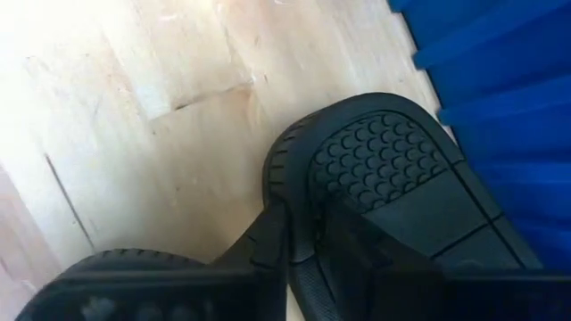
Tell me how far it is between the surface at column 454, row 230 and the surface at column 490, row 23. 8.3 centimeters.
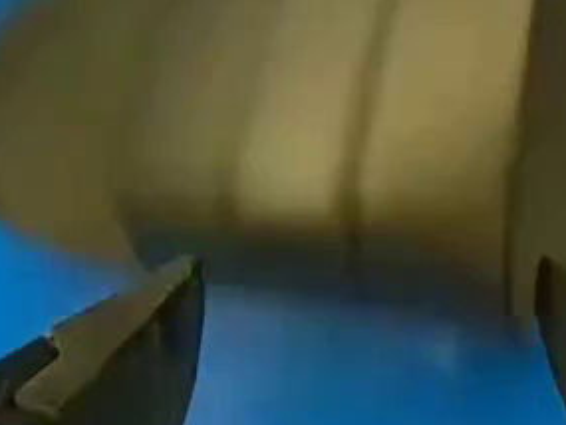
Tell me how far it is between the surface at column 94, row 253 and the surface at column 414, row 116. 10.2 centimeters.
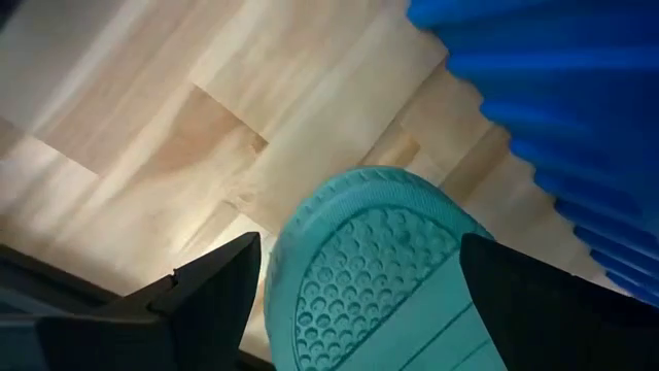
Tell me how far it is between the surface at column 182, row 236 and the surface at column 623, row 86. 17.0 centimeters.
